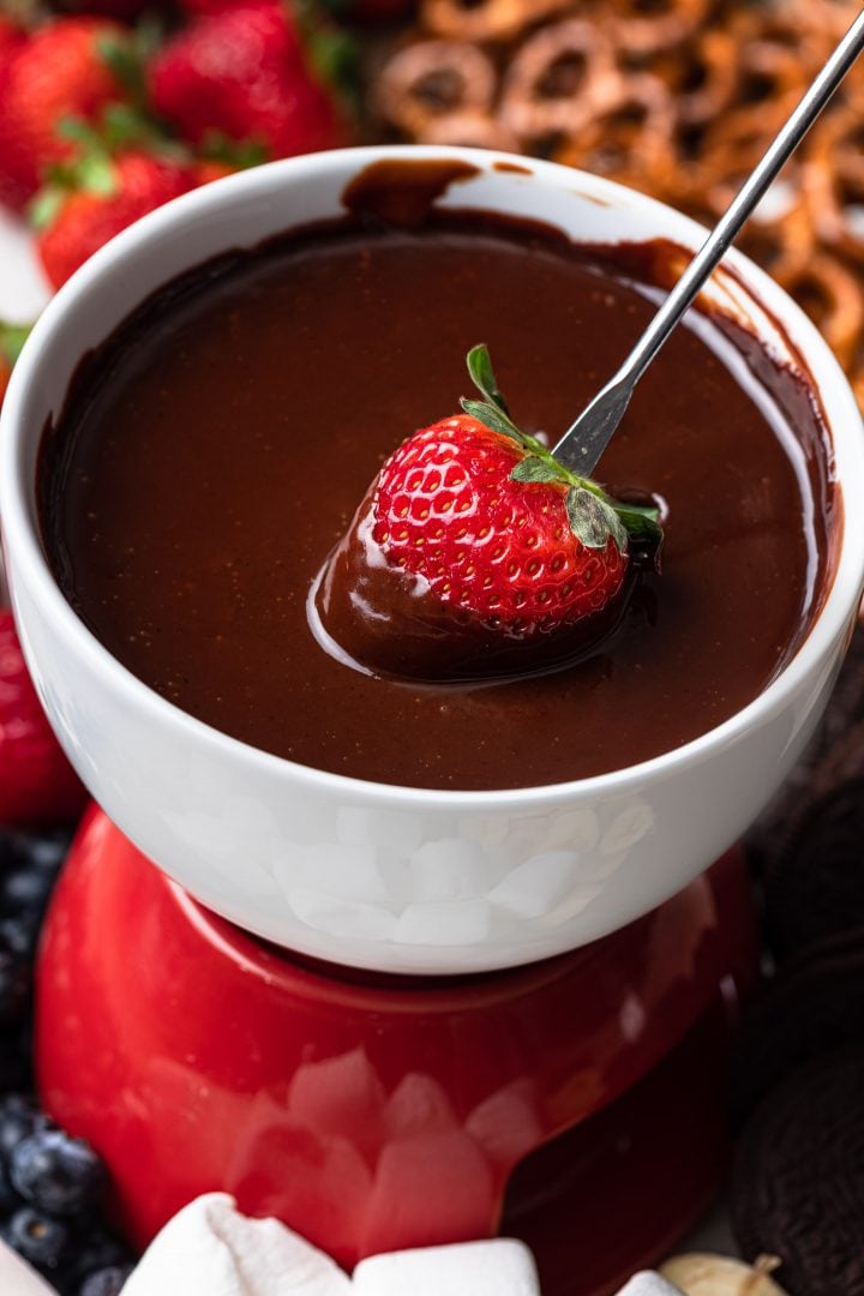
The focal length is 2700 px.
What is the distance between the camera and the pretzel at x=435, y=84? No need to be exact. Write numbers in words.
Fifty-four centimetres
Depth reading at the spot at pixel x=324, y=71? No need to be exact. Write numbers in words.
Fifty-five centimetres
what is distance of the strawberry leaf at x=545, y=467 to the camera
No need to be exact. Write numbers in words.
Thirty-two centimetres
